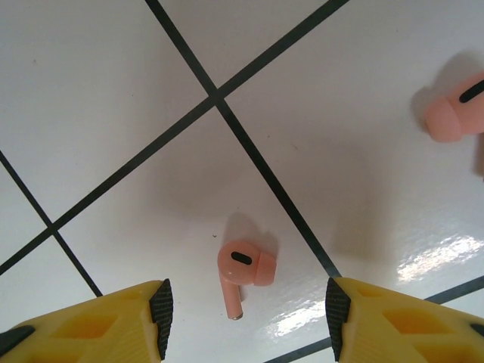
How far is it, along the gripper's heading, from the fingertips to the pink earbud seen at x=240, y=271? -> The pink earbud seen at x=240, y=271: 1.2 cm.
